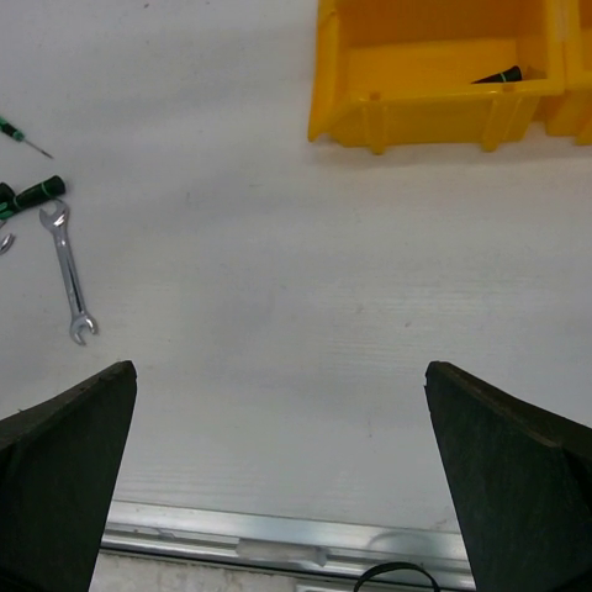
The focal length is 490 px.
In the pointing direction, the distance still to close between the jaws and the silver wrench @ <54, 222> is 11.2 in.
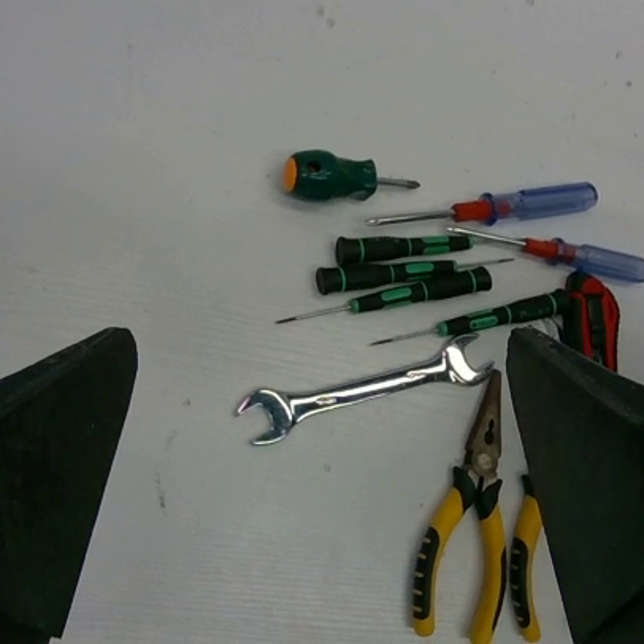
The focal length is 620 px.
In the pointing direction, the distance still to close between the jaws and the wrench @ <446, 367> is 4.9 in.
